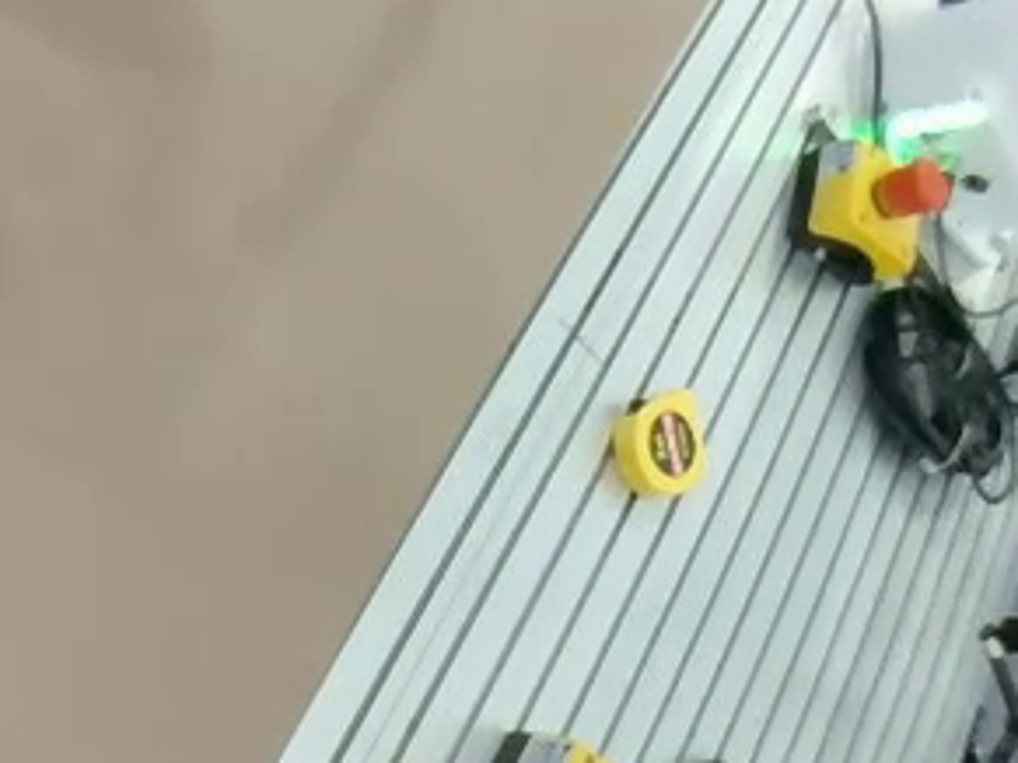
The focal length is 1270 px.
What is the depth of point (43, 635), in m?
0.391
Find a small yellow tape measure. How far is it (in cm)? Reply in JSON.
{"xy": [659, 439], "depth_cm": 74.6}
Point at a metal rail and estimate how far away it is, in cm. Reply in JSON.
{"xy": [666, 631], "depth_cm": 76.7}
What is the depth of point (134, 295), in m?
0.415
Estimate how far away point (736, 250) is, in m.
0.823
